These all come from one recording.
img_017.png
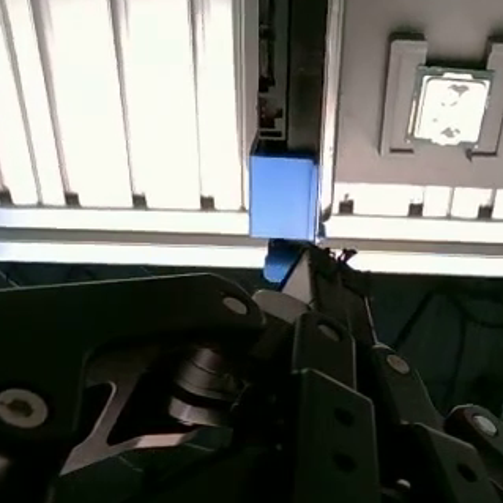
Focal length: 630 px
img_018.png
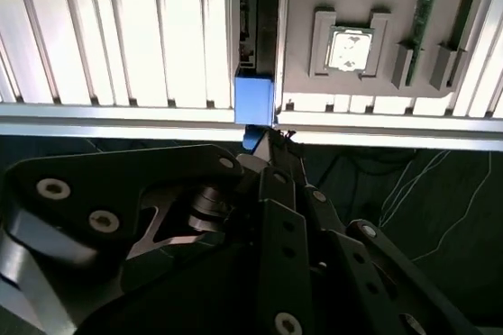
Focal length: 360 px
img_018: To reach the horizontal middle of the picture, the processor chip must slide left.
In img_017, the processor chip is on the right.
